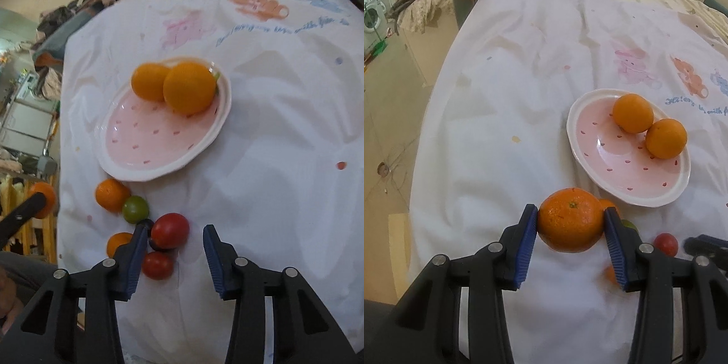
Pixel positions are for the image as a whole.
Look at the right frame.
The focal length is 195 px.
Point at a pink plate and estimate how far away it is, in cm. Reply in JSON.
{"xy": [578, 152], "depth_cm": 22.8}
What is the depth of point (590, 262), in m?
0.193
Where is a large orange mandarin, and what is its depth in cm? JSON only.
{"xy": [570, 220], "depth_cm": 10.3}
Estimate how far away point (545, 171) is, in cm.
22.0
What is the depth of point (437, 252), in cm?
16.2
